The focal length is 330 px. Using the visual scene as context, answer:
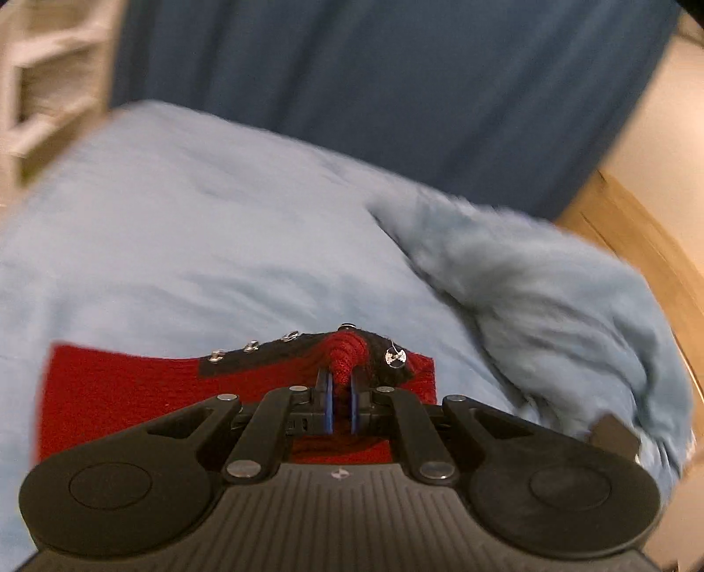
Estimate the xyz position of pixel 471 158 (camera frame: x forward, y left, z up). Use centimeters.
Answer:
(114.1, -50.5, 53.7)

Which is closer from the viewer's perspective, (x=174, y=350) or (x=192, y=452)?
(x=192, y=452)

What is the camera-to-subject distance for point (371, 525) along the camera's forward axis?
0.045m

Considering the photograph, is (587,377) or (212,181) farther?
(212,181)

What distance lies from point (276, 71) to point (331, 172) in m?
0.392

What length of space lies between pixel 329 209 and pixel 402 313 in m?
0.334

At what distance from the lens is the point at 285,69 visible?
846 mm

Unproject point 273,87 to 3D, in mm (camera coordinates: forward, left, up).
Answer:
(890, 227, 668)

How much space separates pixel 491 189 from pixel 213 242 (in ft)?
3.910

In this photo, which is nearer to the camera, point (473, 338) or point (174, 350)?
point (174, 350)

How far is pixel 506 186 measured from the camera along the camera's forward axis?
1273mm

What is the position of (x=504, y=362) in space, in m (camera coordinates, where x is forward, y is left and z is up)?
(0.613, -0.336, -0.140)

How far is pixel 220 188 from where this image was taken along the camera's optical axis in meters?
0.666

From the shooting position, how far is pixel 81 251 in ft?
1.295

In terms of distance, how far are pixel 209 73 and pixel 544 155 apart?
1382 mm

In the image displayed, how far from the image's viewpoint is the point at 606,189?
1.208 meters

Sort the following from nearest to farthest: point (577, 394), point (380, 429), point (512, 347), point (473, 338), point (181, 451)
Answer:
point (181, 451) → point (380, 429) → point (577, 394) → point (512, 347) → point (473, 338)

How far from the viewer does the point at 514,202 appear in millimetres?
1353

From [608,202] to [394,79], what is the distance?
4.054 ft

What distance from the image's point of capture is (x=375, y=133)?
1.055m

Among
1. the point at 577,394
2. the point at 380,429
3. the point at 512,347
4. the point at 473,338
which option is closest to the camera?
the point at 380,429

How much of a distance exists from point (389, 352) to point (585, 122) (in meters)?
1.618

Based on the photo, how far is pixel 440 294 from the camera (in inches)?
30.14
